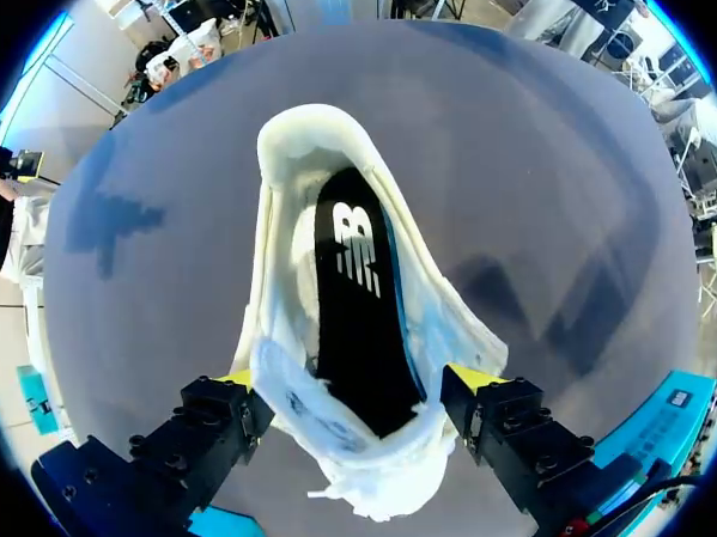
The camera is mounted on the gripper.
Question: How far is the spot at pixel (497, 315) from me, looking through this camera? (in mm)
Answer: approx. 187 mm

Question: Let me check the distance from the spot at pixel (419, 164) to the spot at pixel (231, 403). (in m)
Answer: approx. 0.213 m

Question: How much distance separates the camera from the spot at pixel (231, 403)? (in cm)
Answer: approx. 6.2 cm

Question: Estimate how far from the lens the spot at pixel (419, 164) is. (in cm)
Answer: approx. 20.2 cm

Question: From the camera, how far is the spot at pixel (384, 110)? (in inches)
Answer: approx. 8.2 in

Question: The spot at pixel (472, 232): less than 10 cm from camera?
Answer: no

